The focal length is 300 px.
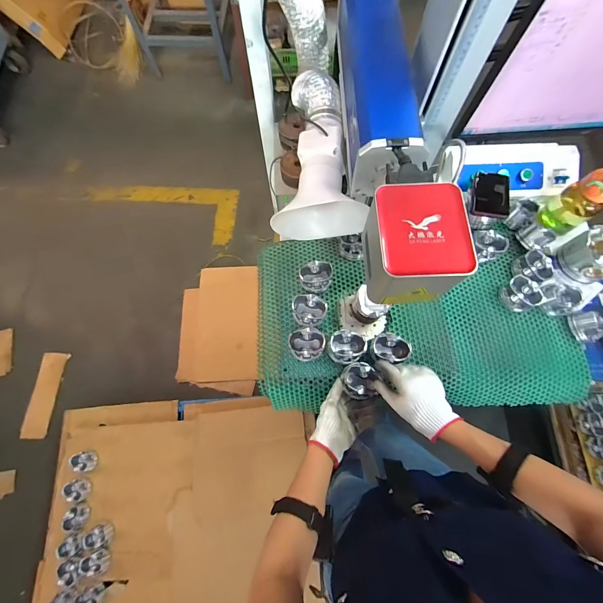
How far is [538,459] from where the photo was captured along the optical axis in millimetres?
404

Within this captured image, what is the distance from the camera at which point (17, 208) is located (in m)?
1.669

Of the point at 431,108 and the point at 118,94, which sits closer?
the point at 431,108

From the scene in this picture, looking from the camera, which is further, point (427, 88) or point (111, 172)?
point (111, 172)

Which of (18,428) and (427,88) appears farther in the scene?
(18,428)

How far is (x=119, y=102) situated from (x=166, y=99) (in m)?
0.307

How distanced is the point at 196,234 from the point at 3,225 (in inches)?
39.95

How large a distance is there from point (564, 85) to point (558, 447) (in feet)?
4.268

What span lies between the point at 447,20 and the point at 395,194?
0.924 ft

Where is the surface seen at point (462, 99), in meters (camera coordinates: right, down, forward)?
(0.266, -0.334, 0.496)

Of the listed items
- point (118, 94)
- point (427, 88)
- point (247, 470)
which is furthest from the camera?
point (118, 94)

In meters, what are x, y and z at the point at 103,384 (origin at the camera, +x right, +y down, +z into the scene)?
(-0.991, 0.415, 1.493)

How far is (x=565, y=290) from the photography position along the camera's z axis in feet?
2.205

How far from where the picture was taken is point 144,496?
3.508ft

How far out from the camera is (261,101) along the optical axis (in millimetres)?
665

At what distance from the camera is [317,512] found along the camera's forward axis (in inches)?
17.55

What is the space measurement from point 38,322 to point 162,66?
1.779 m

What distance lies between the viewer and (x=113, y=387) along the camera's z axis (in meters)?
1.491

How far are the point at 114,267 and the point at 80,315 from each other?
0.342 m

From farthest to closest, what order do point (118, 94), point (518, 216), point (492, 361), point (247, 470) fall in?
point (118, 94) > point (247, 470) > point (518, 216) > point (492, 361)

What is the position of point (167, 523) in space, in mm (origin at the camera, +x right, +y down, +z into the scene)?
(-469, 774, 1043)

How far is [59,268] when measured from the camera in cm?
157.5

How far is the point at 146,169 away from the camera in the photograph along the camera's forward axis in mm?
2280
